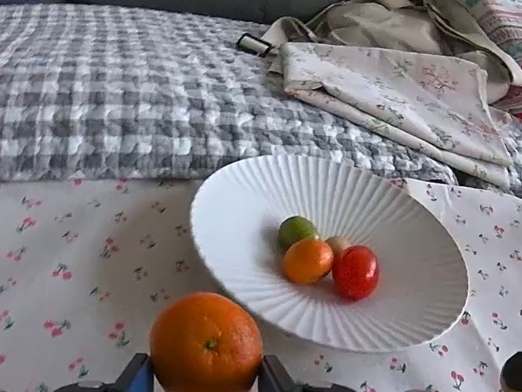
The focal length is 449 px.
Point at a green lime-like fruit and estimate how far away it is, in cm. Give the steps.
Pixel: (297, 231)
Edge pixels: (277, 240), (311, 222)
Span in pixels = √((311 - 277)² + (240 - 222)²) = 38 px
True span ≈ 3.0 cm
Depth = focal length × true span / span in pixels = 449 × 3.0 / 38 = 35.4 cm
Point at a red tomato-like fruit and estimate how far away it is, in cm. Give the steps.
Pixel: (355, 272)
Edge pixels: (355, 245), (355, 301)
Span in pixels = 301 - 245 = 56 px
True span ≈ 4.0 cm
Depth = focal length × true span / span in pixels = 449 × 4.0 / 56 = 32.1 cm
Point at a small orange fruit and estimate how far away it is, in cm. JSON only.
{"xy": [307, 261], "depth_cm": 30.8}
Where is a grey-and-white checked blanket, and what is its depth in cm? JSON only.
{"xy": [32, 114], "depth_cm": 37.9}
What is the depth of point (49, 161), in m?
0.38
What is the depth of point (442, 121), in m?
0.51
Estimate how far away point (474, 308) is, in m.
0.33
